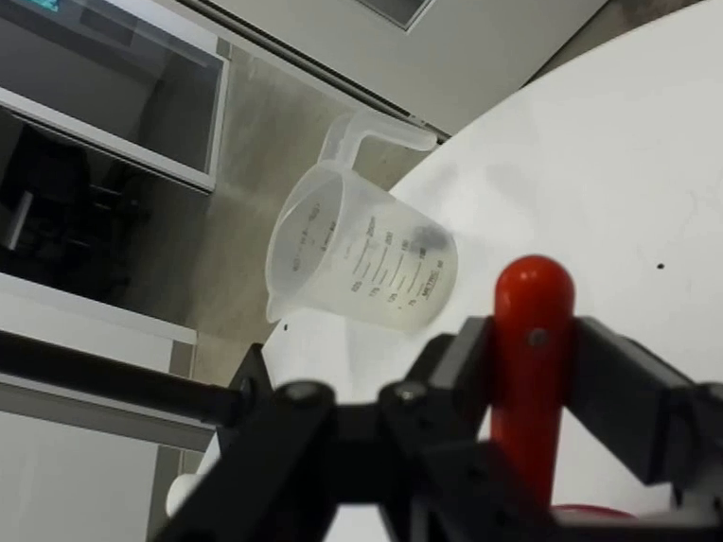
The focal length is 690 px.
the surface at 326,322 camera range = 0.52 m.
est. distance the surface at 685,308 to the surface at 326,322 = 0.30 m.
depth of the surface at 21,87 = 3.65 m.
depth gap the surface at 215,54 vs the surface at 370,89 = 2.78 m.
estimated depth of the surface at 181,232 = 4.10 m.
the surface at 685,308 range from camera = 0.26 m.
